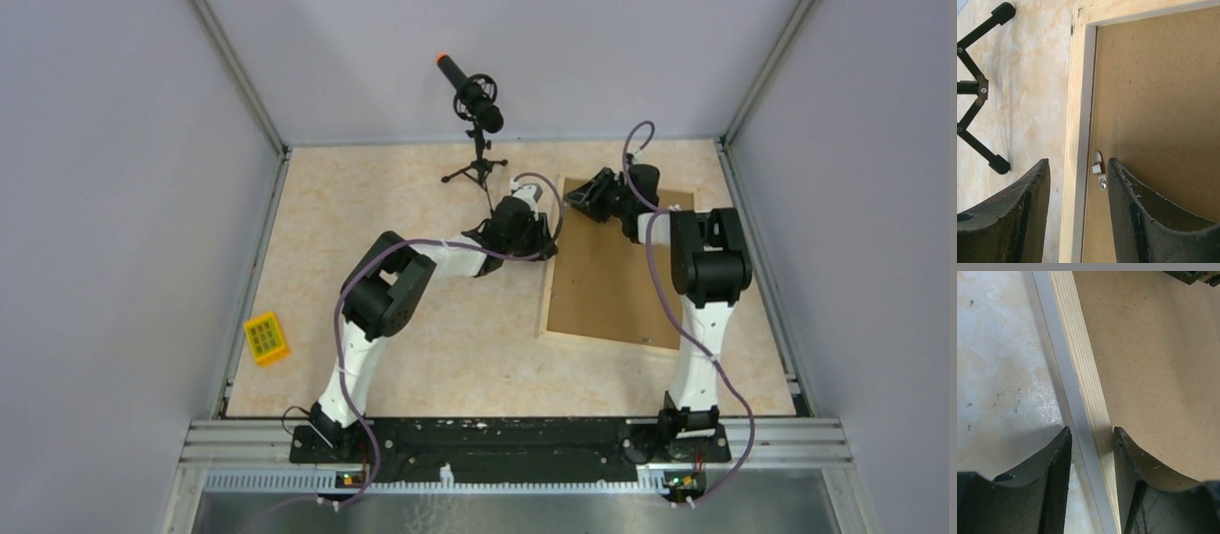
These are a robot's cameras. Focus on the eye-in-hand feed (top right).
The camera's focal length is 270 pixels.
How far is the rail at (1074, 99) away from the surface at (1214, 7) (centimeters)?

They're about 8.8 cm apart.

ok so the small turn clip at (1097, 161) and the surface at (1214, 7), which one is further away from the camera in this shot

My answer is the small turn clip at (1097, 161).

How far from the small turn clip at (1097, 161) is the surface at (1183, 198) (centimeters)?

My estimate is 5.9 cm.

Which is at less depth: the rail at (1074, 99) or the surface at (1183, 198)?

The surface at (1183, 198) is nearer the lens.

